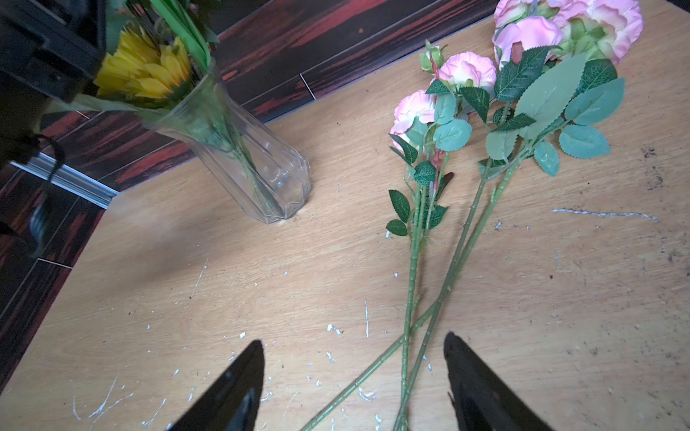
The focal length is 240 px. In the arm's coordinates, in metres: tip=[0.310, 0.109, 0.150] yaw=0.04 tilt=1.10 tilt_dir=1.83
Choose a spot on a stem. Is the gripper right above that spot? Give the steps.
Stem: pixel (458, 262)
Spot straight below the gripper: (415, 370)
Offset right in the picture ≈ 0.052 m
Offset up in the picture ≈ 0.082 m
Picture right, in the arm's axes = (cos(yaw), sin(yaw)) = (cos(0.04), sin(0.04)) = (0.999, 0.040)
Picture up, in the arm's axes = (-sin(yaw), cos(yaw)) = (-0.040, 0.999)
Move = offset right × picture right + offset up × picture up = 0.052 × (0.999, 0.040) + 0.082 × (-0.040, 0.999) = (0.049, 0.084) m
New position = tip + move = (0.310, 0.109) + (0.049, 0.084) = (0.359, 0.193) m
Distance to move = √(0.049² + 0.084²) = 0.097 m
Lined up (within 0.02 m)? 0.097 ≥ 0.02, so no
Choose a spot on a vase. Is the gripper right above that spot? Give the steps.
Vase: pixel (257, 166)
Spot straight below the gripper: (415, 370)
Offset right in the picture ≈ -0.152 m
Offset up in the picture ≈ 0.202 m
Picture right, in the arm's axes = (cos(yaw), sin(yaw)) = (cos(0.04), sin(0.04)) = (0.999, 0.040)
Picture up, in the arm's axes = (-sin(yaw), cos(yaw)) = (-0.040, 0.999)
Move = offset right × picture right + offset up × picture up = -0.152 × (0.999, 0.040) + 0.202 × (-0.040, 0.999) = (-0.160, 0.196) m
New position = tip + move = (0.310, 0.109) + (-0.160, 0.196) = (0.150, 0.305) m
Distance to move = √((-0.160)² + 0.196²) = 0.253 m
Lined up (within 0.02 m)? 0.253 ≥ 0.02, so no
